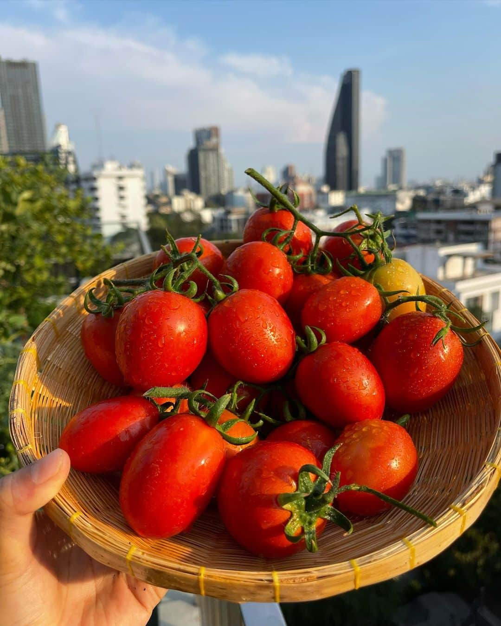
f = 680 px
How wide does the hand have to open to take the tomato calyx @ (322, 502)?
4.1 centimetres.
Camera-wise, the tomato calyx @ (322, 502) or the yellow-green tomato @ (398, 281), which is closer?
The tomato calyx.
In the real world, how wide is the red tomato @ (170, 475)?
3.9 centimetres.
